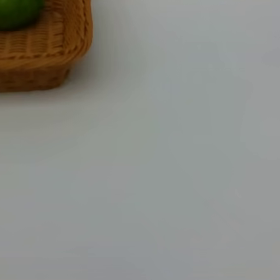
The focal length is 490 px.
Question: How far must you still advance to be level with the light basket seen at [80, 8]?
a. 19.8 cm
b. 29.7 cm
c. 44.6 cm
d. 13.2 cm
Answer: c.

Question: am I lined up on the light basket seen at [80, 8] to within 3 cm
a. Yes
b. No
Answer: a.

